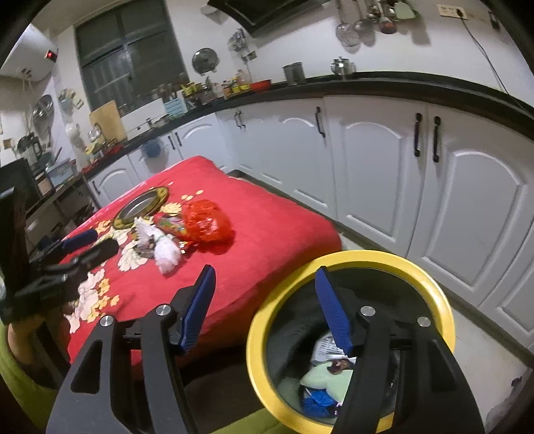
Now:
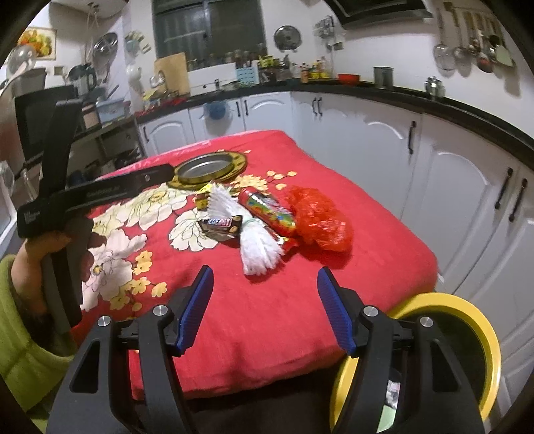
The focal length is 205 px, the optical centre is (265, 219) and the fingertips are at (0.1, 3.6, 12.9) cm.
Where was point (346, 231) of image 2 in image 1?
[218, 223]
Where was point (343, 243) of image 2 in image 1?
[217, 233]
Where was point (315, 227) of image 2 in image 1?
[194, 228]
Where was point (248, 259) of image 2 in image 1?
[160, 262]
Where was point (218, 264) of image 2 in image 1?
[147, 273]
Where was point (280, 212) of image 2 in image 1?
[180, 225]
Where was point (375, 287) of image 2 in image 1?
[251, 261]
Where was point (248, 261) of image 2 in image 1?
[160, 265]
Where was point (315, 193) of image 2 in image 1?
[198, 203]
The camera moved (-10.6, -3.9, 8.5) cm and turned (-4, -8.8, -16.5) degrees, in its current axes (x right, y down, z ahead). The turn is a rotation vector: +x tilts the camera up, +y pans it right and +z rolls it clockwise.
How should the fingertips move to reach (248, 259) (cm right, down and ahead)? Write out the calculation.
Match in image 1: (160, 262)
Lens distortion: too large to triangulate
Depth by eye: about 21.3 cm
Right of the camera = (x - centre x) * depth / focal length = (248 - 265) * 21.3 / 205 = -1.8 cm
Down from the camera = (y - centre y) * depth / focal length = (259 - 219) * 21.3 / 205 = 4.2 cm
From the fingertips = (right, down, depth) - fingertips = (-1.8, 4.2, 21.3) - (0.1, 3.6, 12.9) = (-1.9, 0.6, 8.4) cm
If I closed now, would that point be between the fingertips? no
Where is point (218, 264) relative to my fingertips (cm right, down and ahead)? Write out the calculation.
Match in image 1: (147, 273)
Lens distortion: too large to triangulate
Depth by eye: about 23.7 cm
Right of the camera: about -5.6 cm
Down from the camera: about 5.4 cm
From the fingertips = (right, down, depth) - fingertips = (-5.6, 5.4, 23.7) - (0.1, 3.6, 12.9) = (-5.7, 1.8, 10.8) cm
If I closed now, would that point be between the fingertips? no
